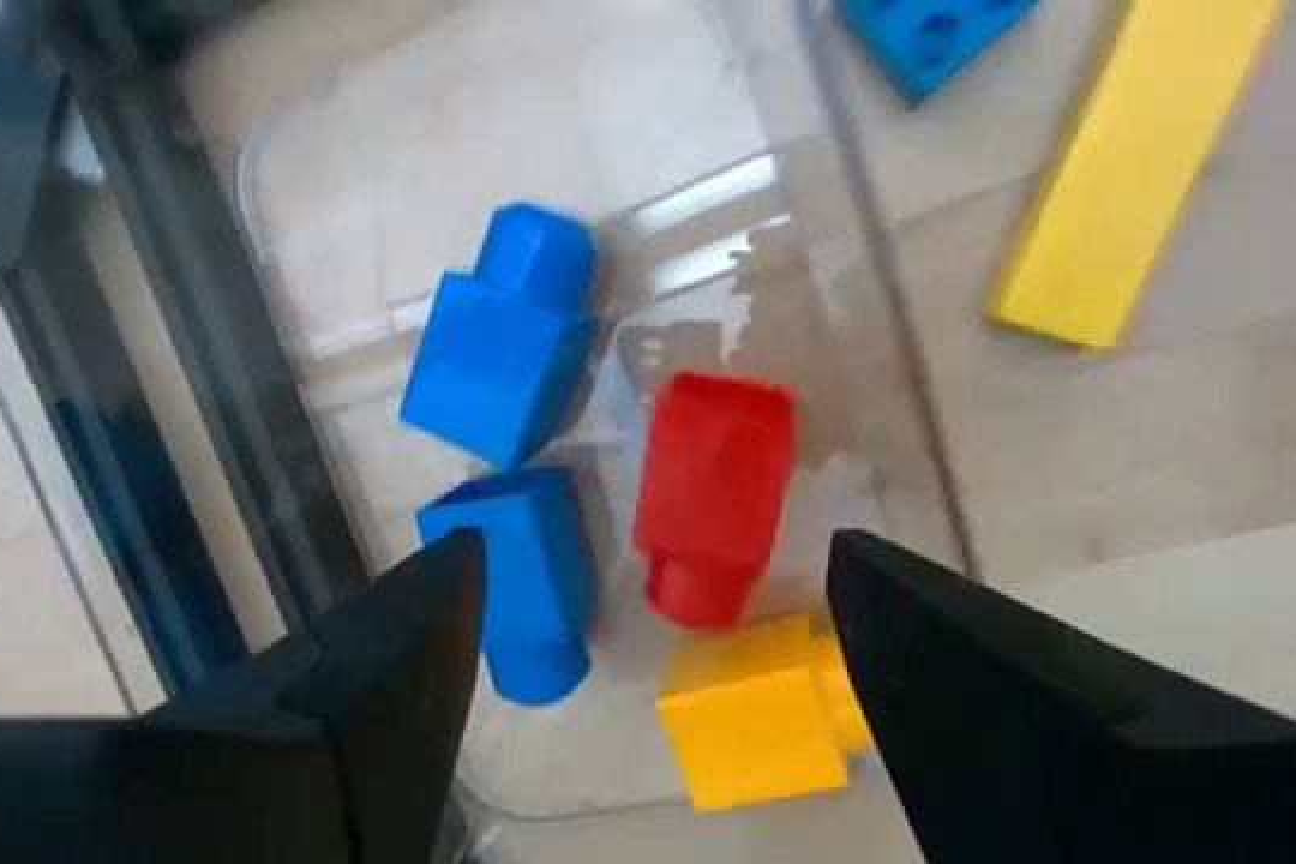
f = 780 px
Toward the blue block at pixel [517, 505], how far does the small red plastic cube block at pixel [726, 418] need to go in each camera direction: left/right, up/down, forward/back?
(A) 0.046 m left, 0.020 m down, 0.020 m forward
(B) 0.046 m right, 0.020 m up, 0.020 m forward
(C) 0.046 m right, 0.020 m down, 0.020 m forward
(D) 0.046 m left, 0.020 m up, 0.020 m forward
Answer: A
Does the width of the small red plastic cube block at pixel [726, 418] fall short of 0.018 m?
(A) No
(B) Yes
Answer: A
